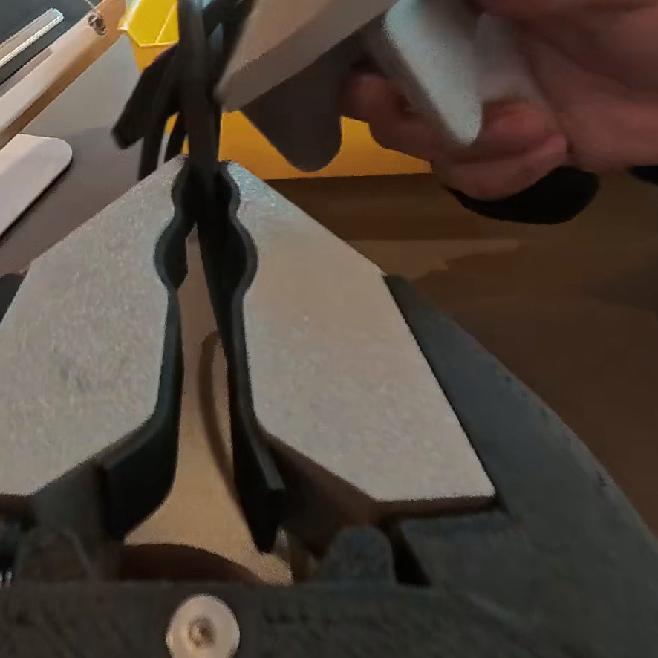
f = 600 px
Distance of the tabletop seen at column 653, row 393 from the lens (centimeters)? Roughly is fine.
25
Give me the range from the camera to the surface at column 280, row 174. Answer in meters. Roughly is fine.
0.32
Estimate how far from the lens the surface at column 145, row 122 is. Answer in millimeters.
138
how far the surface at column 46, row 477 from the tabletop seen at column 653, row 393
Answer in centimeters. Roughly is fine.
23
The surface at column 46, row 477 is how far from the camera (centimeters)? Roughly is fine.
6
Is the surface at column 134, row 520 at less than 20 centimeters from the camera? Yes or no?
yes
